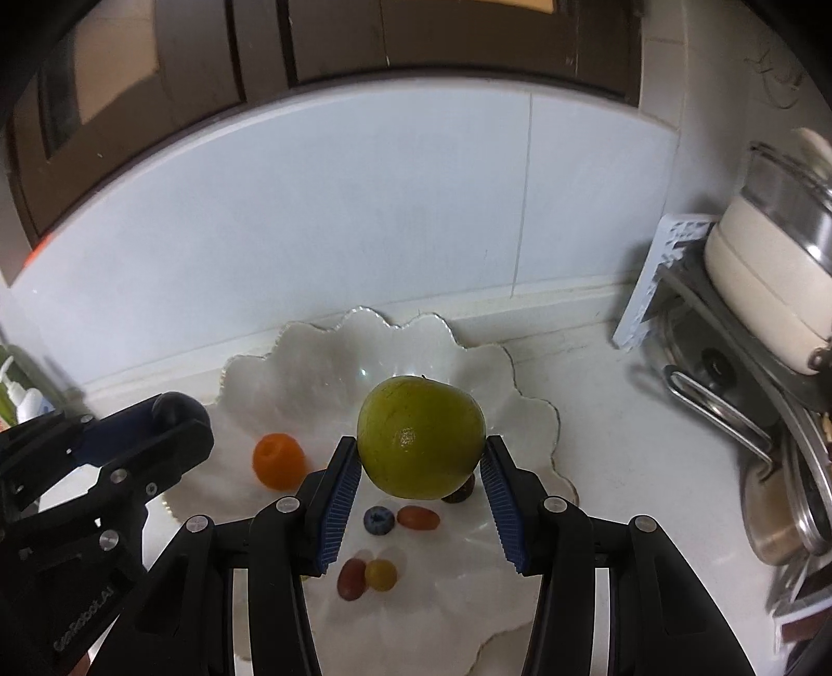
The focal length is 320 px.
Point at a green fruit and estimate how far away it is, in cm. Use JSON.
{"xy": [420, 428], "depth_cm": 10.0}
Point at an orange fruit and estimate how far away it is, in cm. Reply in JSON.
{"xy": [278, 460], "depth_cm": 21.6}
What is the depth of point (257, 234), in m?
0.211
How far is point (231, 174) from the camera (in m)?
0.169
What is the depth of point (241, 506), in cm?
21.0
